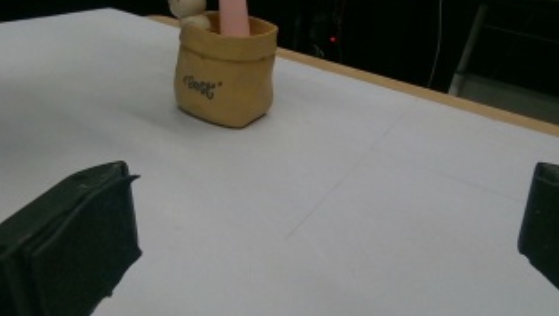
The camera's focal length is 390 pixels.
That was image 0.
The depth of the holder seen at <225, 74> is 11.9 in.
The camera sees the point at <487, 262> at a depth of 8.4 in.
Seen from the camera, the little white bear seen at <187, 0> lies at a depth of 11.5 in.
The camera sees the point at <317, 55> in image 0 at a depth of 79.1 in.
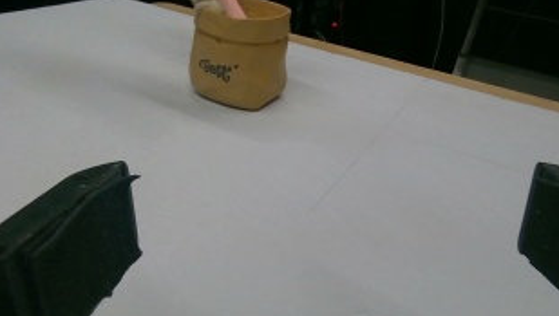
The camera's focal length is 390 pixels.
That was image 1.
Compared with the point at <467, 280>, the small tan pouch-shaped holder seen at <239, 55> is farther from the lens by 4.5 in.
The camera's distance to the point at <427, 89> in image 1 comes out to 16.0 in.
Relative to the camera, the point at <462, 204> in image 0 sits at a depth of 10.2 in.
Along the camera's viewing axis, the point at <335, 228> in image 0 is 9.0 in out.
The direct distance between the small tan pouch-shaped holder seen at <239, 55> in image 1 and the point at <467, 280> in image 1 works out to 8.7 in.
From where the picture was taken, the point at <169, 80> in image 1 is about 14.9 in away.
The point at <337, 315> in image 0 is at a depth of 7.0 in.
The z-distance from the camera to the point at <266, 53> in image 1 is 12.3 in.
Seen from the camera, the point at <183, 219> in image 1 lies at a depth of 8.5 in.
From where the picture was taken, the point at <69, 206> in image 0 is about 2.7 in away.
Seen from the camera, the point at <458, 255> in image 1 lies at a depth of 8.1 in.
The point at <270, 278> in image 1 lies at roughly 7.3 in from the camera.
